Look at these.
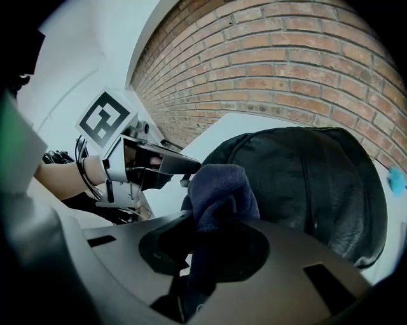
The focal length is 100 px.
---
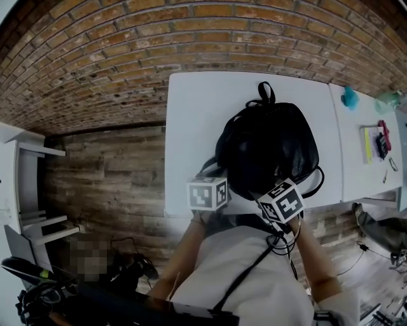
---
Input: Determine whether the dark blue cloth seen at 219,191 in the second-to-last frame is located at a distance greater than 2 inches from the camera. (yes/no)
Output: Yes.
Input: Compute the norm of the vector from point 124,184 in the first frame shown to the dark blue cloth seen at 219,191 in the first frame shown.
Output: 5.2 inches.
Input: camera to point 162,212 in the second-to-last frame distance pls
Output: 9.8 inches.
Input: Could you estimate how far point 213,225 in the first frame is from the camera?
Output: 3.1 inches.
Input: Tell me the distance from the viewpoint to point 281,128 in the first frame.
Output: 6.1 inches.
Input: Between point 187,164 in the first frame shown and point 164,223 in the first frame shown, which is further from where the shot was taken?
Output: Point 187,164 in the first frame shown.
